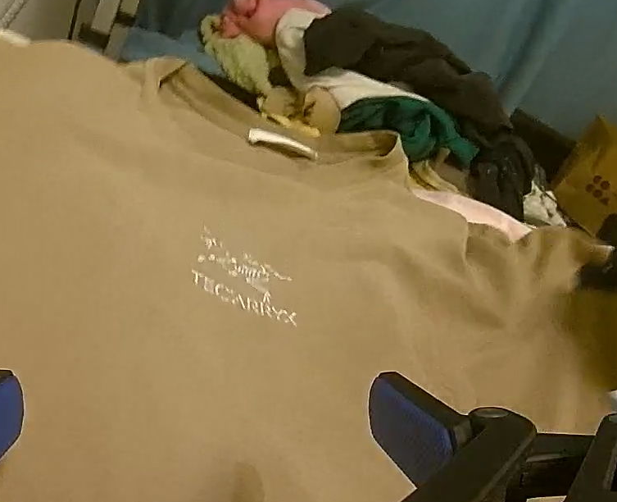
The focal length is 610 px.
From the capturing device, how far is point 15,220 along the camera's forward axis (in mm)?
259

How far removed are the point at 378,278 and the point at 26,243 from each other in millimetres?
194

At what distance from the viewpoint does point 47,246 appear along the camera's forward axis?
25.5cm

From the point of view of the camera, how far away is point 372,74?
1.11 m

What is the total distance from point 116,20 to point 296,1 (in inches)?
16.56

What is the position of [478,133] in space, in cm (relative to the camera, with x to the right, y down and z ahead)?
(34.9, -23.1, 119.8)

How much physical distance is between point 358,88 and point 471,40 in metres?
0.59

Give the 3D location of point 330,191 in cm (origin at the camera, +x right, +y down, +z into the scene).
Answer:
(1.6, -4.1, 42.6)

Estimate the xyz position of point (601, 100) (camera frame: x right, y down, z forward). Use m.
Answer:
(0.893, -0.429, 1.656)

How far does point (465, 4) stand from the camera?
57.43 inches

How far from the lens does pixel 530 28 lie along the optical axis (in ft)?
4.97

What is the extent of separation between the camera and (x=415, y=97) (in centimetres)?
111.6

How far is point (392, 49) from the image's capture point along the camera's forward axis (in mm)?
1111

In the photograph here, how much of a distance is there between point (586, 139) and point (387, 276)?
1.46 meters

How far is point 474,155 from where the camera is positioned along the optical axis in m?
1.20

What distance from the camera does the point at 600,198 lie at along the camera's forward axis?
4.942 ft
